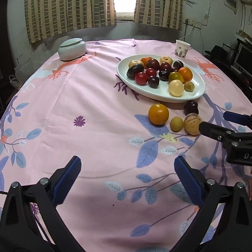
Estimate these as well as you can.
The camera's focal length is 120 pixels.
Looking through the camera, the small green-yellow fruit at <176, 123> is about 8.0 inches away.
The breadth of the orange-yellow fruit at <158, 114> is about 1.5 inches.
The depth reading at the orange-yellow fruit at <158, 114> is 8.0 inches.
